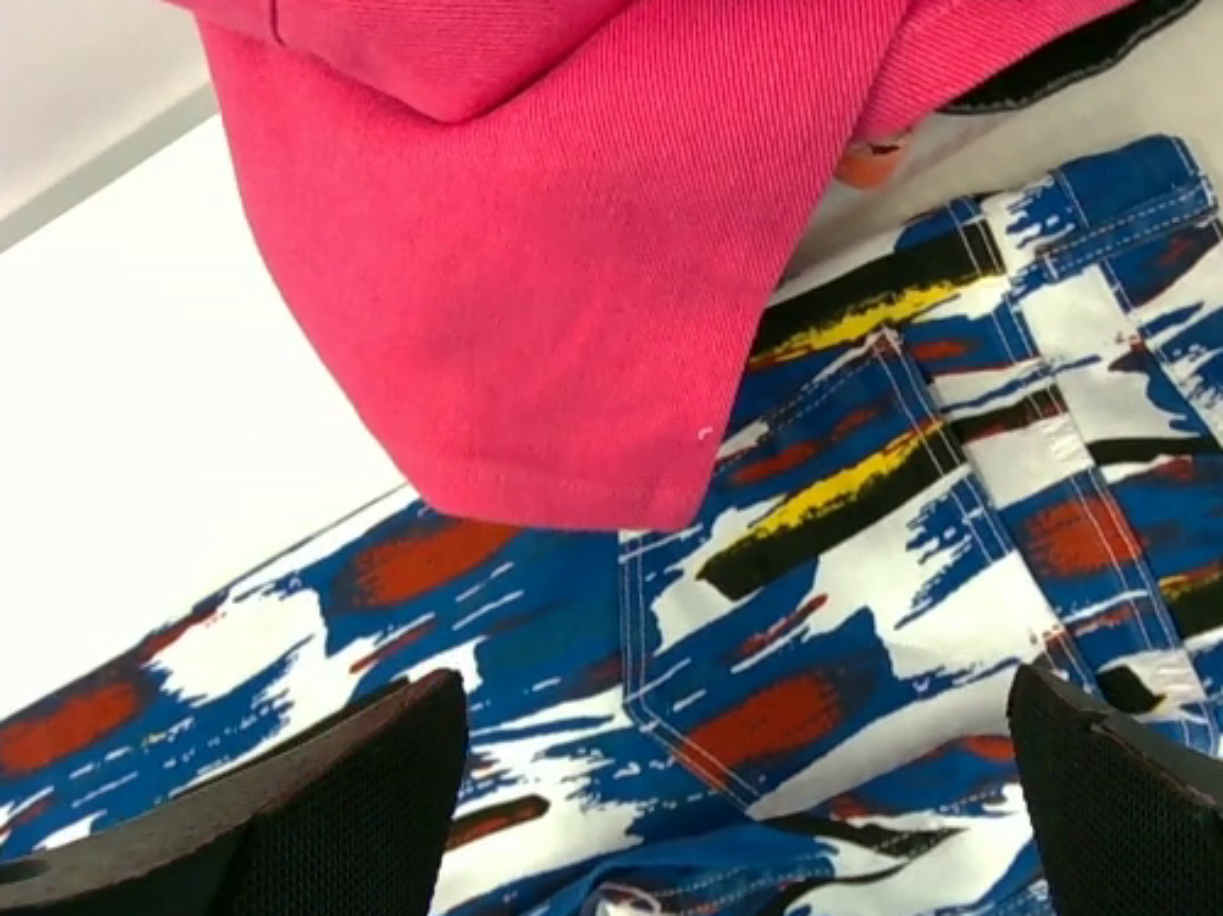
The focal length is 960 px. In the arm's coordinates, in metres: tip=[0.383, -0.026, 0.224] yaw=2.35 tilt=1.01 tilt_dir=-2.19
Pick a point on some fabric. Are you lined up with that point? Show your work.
Fabric: at (740, 897)
Where the gripper would land if lowered straight down: (889, 682)
Gap right in the picture ≈ -0.057 m
Gap up in the picture ≈ -0.079 m
Picture right, in the arm's axes = (cos(yaw), sin(yaw)) = (cos(2.35), sin(2.35)) = (-0.703, 0.711)
Picture up, in the arm's axes = (-sin(yaw), cos(yaw)) = (-0.711, -0.703)
Move = gap right × picture right + gap up × picture up = -0.057 × (-0.703, 0.711) + (-0.079) × (-0.711, -0.703) = (0.096, 0.015) m
Goal = tip + move = (0.383, -0.026) + (0.096, 0.015) = (0.479, -0.011) m
Length of the move = √(0.096² + 0.015²) = 0.097 m
Lined up (within 0.02 m)? 0.097 ≥ 0.02, so no
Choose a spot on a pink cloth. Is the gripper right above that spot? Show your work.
Pink cloth: at (530, 189)
Where the gripper would land if lowered straight down: (889, 682)
Gap right in the picture ≈ -0.059 m
Gap up in the picture ≈ 0.113 m
Picture right, in the arm's axes = (cos(yaw), sin(yaw)) = (cos(2.35), sin(2.35)) = (-0.703, 0.711)
Picture up, in the arm's axes = (-sin(yaw), cos(yaw)) = (-0.711, -0.703)
Move = gap right × picture right + gap up × picture up = -0.059 × (-0.703, 0.711) + 0.113 × (-0.711, -0.703) = (-0.039, -0.121) m
Goal = tip + move = (0.383, -0.026) + (-0.039, -0.121) = (0.344, -0.147) m
Length of the move = √((-0.039)² + (-0.121)²) = 0.127 m
Lined up (within 0.02 m)? 0.127 ≥ 0.02, so no
